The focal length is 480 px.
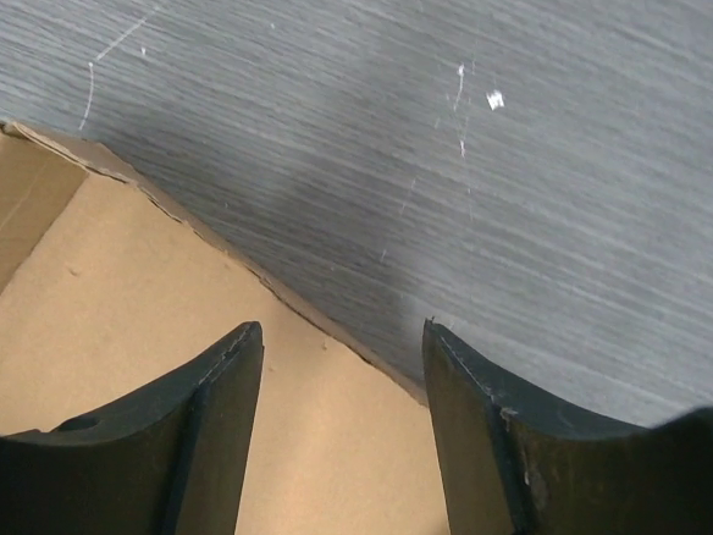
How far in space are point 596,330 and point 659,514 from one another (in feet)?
0.65

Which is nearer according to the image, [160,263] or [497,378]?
[497,378]

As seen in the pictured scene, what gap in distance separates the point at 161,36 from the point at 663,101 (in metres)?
0.22

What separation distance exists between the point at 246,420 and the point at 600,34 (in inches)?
8.16

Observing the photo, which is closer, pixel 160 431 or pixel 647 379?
pixel 160 431

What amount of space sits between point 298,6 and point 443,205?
0.10 m

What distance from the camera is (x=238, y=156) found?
21.0 cm

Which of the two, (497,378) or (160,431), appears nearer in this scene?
(160,431)

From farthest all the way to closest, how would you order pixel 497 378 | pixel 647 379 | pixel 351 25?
pixel 647 379, pixel 351 25, pixel 497 378

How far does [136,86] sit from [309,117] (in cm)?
7.6

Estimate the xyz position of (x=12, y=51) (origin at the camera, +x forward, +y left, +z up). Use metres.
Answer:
(0.202, 0.148, 0.093)

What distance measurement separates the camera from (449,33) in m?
0.20

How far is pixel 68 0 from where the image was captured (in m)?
0.20

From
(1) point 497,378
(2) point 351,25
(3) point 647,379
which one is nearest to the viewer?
(1) point 497,378

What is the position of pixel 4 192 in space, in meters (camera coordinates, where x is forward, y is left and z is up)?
(0.167, 0.126, 0.027)

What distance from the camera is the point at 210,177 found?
211mm

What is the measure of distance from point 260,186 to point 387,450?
13.7cm

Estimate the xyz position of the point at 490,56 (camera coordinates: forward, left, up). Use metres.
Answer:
(0.205, -0.057, 0.090)

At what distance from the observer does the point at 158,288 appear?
0.22 meters

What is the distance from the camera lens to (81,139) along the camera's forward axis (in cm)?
19.0

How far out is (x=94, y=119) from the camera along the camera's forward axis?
0.21 m

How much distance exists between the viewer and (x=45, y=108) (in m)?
0.21

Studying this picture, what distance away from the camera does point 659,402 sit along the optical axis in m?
0.23
